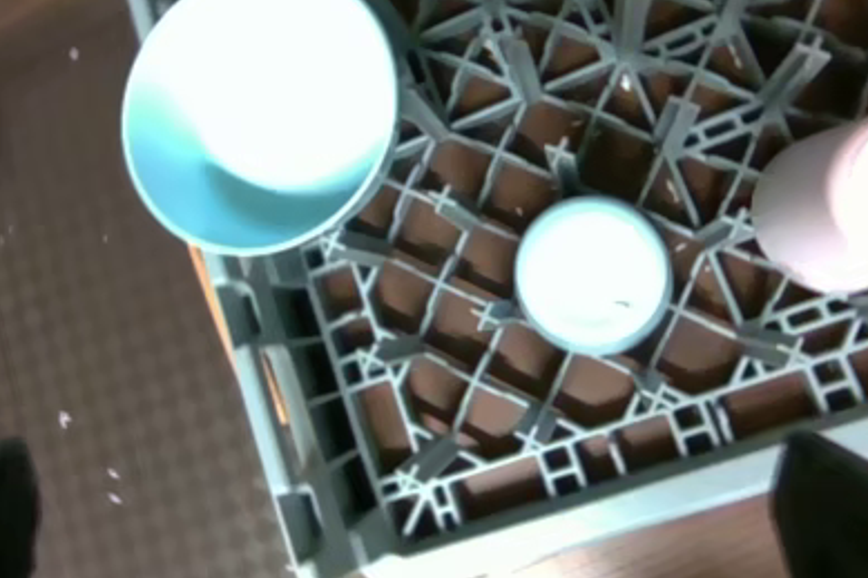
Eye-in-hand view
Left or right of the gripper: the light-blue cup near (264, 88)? Left
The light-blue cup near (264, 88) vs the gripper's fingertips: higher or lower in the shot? Higher
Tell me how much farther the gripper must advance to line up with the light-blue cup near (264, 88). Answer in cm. Approximately 25.6 centimeters
